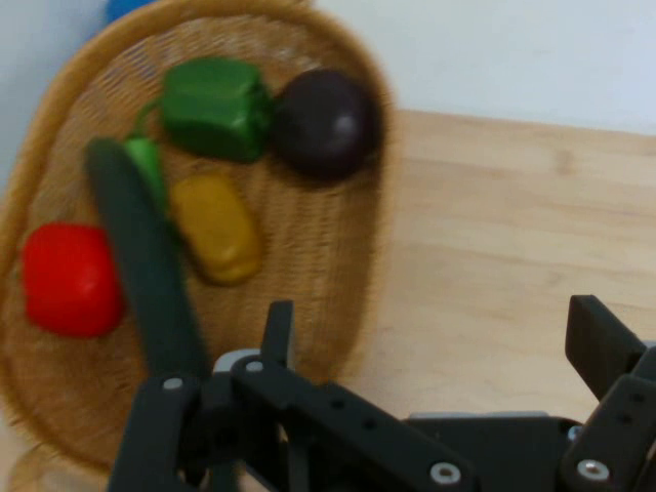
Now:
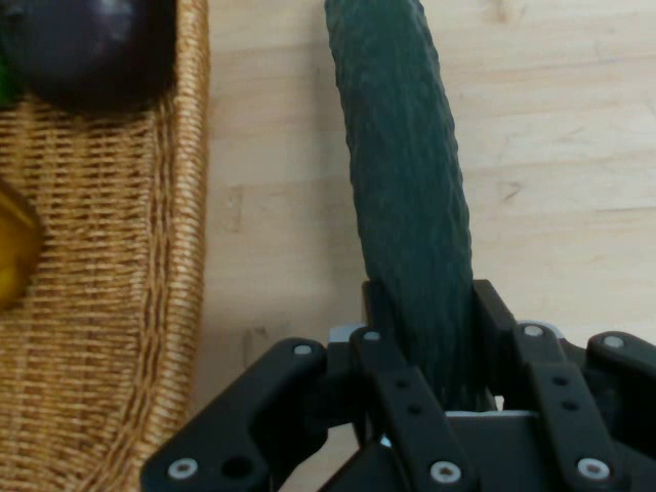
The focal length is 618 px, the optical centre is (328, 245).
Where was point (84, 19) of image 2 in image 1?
[334, 132]
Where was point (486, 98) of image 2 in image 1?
[549, 219]
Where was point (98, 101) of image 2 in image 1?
[324, 176]
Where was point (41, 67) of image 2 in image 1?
[302, 152]
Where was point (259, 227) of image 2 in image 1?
[395, 267]
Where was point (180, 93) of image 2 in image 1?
[386, 187]
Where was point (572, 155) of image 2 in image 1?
[596, 265]
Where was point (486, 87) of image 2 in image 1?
[550, 212]
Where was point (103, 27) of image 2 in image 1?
[342, 138]
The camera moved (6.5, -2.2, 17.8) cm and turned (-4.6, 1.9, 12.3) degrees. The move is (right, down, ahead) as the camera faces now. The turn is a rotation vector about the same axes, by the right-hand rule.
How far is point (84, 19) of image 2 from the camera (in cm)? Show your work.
Same point in image 1: (334, 132)
Lens distortion: small
With the camera's turn undone = (334, 132) rotated by (4.6, -1.9, -12.3) degrees = (284, 84)
Disparity in x = 284 - 84 = 200 px
Pixels from centre = 284 - 328 = -44 px
Depth = (focal length * move right - pixels from centre * move ahead) / disparity = (618 * 6.5 - (-44) * 17.8) / 200 = (4017 - (-783.2)) / 200 = 4800.2 / 200 = 24.0 cm
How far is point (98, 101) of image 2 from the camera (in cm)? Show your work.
Same point in image 1: (324, 176)
Lens distortion: small
With the camera's turn undone = (324, 176) rotated by (4.6, -1.9, -12.3) degrees = (283, 130)
Disparity in x = 283 - 98 = 185 px
Pixels from centre = 283 - 328 = -45 px
Depth = (focal length * move right - pixels from centre * move ahead) / disparity = (618 * 6.5 - (-45) * 17.8) / 185 = (4017 - (-801)) / 185 = 4818 / 185 = 26.0 cm
